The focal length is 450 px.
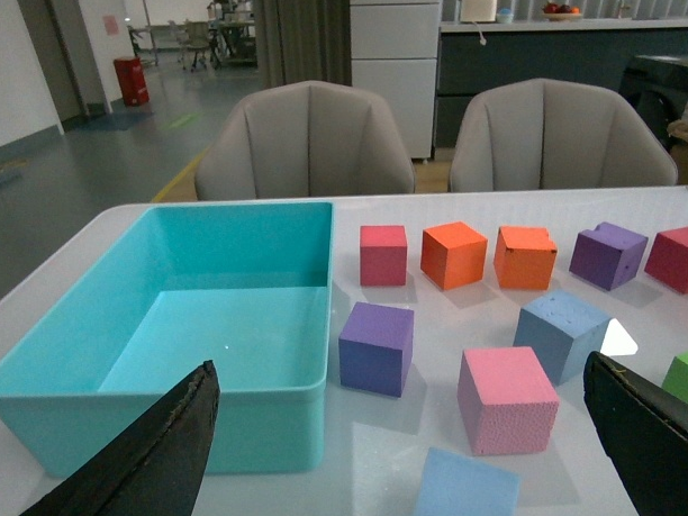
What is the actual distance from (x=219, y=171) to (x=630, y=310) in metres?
0.798

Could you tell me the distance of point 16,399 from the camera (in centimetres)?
29.5

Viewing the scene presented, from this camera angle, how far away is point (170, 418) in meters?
0.079

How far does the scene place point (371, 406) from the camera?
1.352ft

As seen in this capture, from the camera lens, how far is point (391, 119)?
988 mm

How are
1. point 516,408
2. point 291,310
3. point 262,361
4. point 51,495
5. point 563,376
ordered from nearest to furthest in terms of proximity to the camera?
point 51,495 < point 516,408 < point 563,376 < point 262,361 < point 291,310

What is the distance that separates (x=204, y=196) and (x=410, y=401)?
2.365ft

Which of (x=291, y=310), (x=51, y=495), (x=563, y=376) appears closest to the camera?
(x=51, y=495)

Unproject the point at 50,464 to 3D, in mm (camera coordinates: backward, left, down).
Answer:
(-338, 223, 157)

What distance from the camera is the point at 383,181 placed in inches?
37.67

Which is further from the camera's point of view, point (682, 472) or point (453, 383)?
point (453, 383)

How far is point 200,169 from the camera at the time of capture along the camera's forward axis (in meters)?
0.979

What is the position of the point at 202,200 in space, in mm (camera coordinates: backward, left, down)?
(-980, 307, -125)

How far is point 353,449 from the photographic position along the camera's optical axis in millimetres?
374

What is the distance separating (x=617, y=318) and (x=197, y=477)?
0.548 meters

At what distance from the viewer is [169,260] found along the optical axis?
60.6cm

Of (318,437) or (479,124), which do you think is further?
(479,124)

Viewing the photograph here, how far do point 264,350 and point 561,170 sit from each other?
2.770ft

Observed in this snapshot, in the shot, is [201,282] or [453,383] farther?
[201,282]

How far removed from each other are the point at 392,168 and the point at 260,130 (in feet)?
1.056

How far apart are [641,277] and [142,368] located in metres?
0.619

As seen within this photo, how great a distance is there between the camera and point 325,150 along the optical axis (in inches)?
40.42

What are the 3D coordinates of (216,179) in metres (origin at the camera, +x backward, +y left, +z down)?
(-0.972, 0.276, -0.170)
